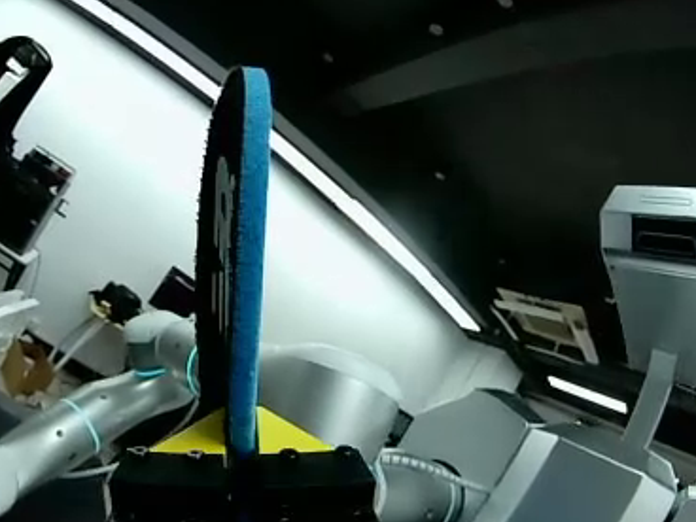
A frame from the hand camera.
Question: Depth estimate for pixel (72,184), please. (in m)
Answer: It's about 2.372 metres away.

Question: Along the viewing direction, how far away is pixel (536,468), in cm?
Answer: It's roughly 34.0 centimetres from the lens.

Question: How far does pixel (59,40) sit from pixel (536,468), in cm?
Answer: Roughly 356.9 centimetres.

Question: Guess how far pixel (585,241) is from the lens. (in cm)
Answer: 307.3 centimetres.

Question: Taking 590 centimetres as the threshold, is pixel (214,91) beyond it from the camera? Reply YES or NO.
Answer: NO

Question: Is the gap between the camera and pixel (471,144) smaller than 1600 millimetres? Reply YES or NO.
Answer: NO

